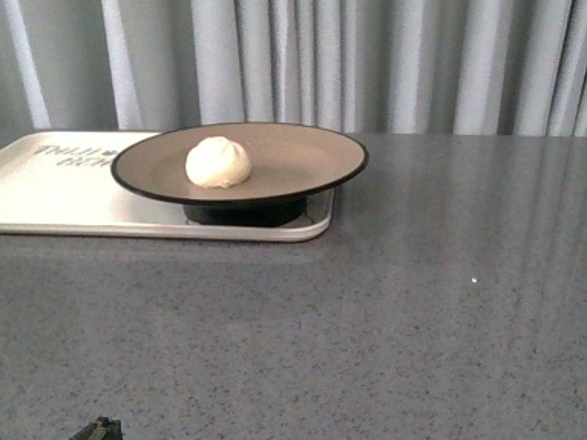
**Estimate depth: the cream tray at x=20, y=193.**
approx. 60.1 centimetres

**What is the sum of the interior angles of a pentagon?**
540 degrees

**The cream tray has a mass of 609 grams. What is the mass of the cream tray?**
609 grams

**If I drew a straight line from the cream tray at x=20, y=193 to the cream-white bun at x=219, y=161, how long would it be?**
approx. 22.0 centimetres

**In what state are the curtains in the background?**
Drawn closed

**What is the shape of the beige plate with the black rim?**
Round

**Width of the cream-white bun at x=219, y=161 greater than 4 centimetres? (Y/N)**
Y

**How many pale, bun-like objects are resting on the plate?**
There is one pale, bun-like object on the plate.

